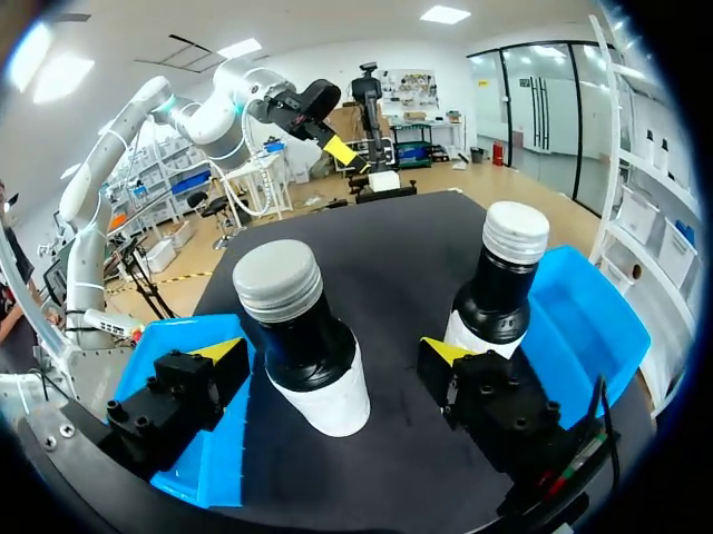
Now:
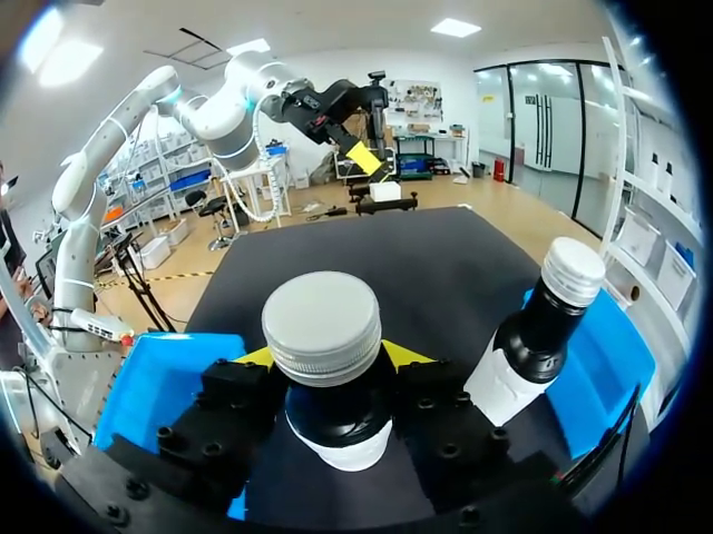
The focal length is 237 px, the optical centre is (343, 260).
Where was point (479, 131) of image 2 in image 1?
[476, 116]
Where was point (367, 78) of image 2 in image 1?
[359, 70]
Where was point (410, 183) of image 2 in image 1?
[409, 171]
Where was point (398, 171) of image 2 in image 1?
[396, 161]
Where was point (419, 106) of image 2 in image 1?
[414, 94]
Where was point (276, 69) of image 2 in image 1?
[260, 74]
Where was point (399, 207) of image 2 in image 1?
[398, 195]
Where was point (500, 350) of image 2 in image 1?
[456, 312]
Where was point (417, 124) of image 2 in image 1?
[413, 112]
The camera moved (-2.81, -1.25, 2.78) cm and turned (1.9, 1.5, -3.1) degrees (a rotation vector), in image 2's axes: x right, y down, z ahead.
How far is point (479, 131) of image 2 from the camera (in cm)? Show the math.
Match in image 1: (476, 116)
Lens distortion: too large to triangulate
Depth by eye ~ 369.7 cm
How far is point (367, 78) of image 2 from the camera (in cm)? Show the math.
Match in image 1: (359, 70)
Lens distortion: too large to triangulate
Depth by eye ~ 316.2 cm
